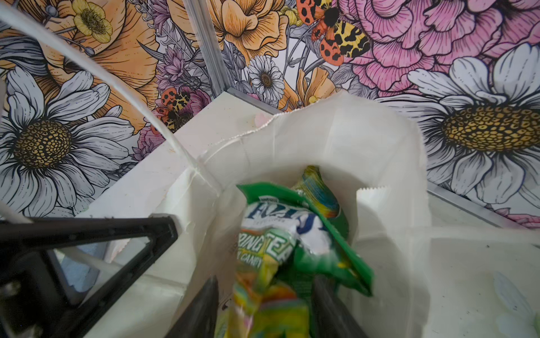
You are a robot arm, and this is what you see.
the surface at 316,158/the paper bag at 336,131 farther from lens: the surface at 316,158
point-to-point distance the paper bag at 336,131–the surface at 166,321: 19 centimeters
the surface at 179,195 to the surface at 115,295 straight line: 6 centimeters
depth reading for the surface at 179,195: 13 centimeters
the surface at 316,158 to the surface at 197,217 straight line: 12 centimeters
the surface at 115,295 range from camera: 10 centimeters
